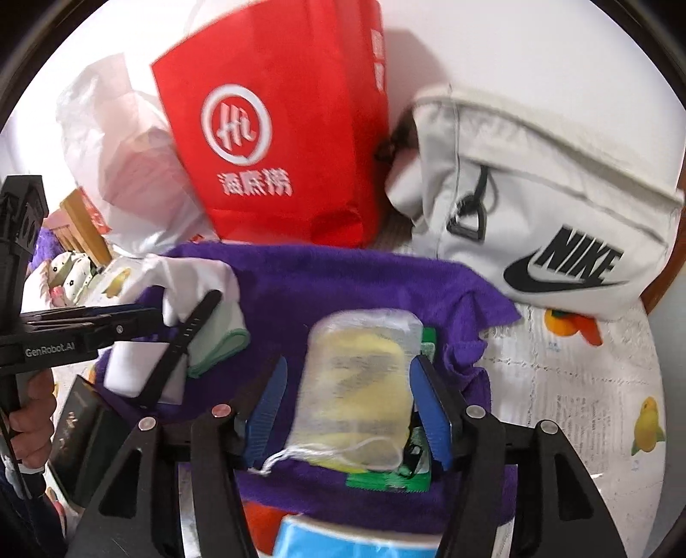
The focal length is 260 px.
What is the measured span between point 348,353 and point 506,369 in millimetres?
137

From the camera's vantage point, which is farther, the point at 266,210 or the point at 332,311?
the point at 266,210

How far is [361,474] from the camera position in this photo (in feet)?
0.469

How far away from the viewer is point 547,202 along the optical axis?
0.151m

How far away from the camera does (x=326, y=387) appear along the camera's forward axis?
0.161 m

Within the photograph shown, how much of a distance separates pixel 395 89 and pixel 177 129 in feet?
0.838

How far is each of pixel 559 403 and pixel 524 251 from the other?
0.134m

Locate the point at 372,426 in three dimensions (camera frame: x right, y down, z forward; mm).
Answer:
(13, 73, 130)

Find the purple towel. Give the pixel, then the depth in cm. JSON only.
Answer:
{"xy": [343, 275], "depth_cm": 25.0}

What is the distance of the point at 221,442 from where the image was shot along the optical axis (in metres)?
0.060

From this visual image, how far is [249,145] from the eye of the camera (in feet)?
0.686

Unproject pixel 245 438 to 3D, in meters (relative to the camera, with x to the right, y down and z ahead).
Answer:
(-0.031, 0.044, 0.066)

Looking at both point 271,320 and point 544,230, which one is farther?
point 271,320

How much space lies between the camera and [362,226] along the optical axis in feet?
0.832

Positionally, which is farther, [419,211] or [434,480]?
[419,211]

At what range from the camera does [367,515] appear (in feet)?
0.359

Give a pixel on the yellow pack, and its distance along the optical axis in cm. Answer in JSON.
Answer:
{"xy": [355, 393], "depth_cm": 14.8}

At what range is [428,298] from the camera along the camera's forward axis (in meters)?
0.220

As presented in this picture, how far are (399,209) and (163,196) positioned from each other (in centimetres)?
30.7
